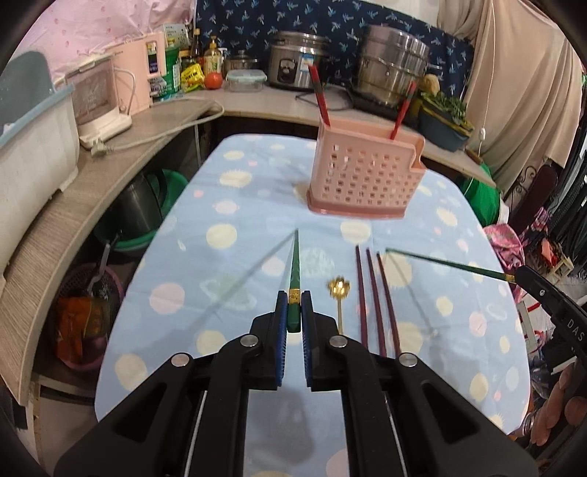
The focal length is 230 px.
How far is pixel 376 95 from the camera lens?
0.68 m

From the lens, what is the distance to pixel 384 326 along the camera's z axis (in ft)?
0.83

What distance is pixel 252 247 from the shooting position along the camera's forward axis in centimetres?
30.9

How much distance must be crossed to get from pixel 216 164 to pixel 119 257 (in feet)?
1.44

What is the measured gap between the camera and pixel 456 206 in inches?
18.20

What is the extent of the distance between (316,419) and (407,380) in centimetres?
19.1

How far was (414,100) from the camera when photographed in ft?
2.26

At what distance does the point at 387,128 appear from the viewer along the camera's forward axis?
316 mm

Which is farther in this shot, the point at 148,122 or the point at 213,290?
the point at 148,122

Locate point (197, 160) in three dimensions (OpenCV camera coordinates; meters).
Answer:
(-0.323, -0.260, 0.677)

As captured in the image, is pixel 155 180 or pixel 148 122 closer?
pixel 148 122

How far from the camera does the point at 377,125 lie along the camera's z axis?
1.038 feet

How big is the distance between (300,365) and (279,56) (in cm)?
94.6

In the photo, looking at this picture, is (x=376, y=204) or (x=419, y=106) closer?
(x=376, y=204)

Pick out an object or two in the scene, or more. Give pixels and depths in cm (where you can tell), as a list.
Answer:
- grey counter (110, 176): 27.6 cm
- green chopstick (294, 272)
- blue spotted cloth (235, 257): 29.5 cm
- pink perforated utensil basket (361, 176): 31.7 cm
- rice cooker (294, 68): 67.8 cm
- gold spoon (339, 294): 27.3 cm

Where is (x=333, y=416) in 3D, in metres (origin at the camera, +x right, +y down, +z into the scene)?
(0.041, 0.186, 0.179)

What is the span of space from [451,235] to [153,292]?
52.7cm

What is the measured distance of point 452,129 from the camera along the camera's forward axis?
580mm
